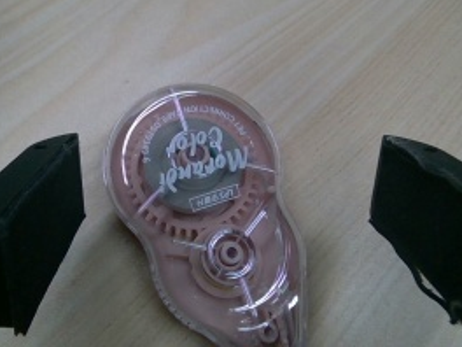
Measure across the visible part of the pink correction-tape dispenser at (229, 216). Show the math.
Real size ~ 4.0 cm
Opposite edges: (141, 241), (281, 203)
Size in the image = sqrt((281 - 141)**2 + (241 - 203)**2) = 145 px
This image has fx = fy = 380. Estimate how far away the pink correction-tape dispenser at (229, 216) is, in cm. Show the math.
Depth = focal length * real size / size in the image = 380 * 4.0 / 145 = 10.5 cm
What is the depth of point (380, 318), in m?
0.105
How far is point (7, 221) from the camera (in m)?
0.062
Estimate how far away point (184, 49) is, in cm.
14.4
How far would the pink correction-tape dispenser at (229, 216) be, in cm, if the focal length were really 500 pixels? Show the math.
Depth = focal length * real size / size in the image = 500 * 4.0 / 145 = 13.8 cm
